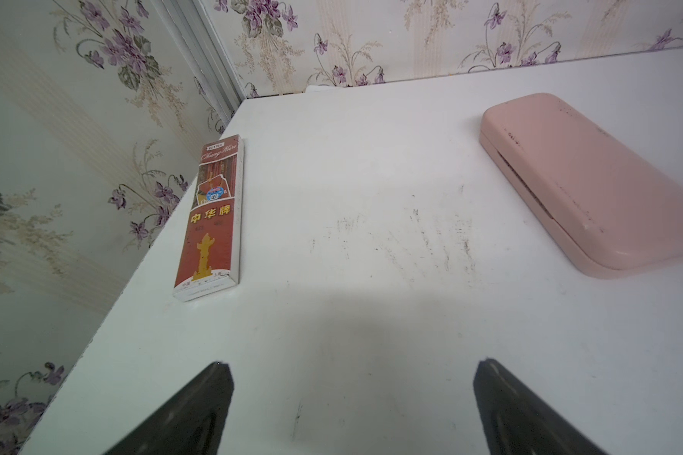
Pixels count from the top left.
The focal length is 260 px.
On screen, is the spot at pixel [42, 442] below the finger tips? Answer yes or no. Yes
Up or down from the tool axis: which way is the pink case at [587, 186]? Up
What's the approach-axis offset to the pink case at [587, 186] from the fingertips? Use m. About 0.106 m
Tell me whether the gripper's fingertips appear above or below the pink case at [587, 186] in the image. Below
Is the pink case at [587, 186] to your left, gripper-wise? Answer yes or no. No
